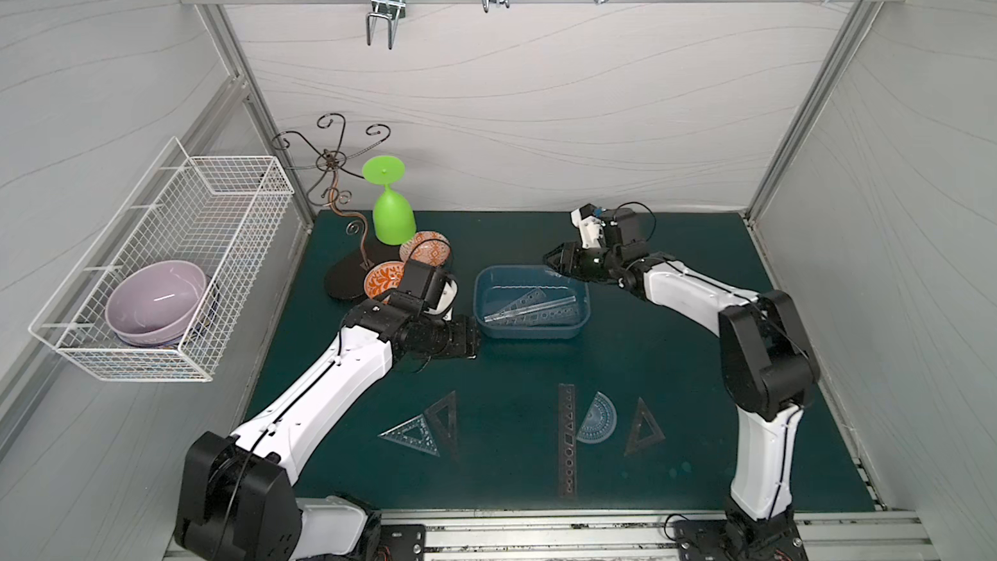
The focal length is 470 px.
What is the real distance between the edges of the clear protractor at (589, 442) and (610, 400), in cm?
8.9
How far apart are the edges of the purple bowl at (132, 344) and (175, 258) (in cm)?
11.8
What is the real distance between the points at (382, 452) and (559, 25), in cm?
87.0
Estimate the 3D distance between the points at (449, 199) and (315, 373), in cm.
75.8
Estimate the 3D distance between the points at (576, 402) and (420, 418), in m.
0.30
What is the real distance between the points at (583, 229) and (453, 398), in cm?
41.6
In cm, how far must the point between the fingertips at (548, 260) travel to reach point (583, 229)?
10.8
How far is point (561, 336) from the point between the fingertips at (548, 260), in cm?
16.8
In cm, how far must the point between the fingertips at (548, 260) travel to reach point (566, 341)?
18.1
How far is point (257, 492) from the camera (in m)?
0.40
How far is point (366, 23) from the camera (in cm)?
71.5
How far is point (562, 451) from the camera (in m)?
0.85
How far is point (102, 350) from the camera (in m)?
0.61
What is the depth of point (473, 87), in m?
0.99
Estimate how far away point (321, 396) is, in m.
0.48
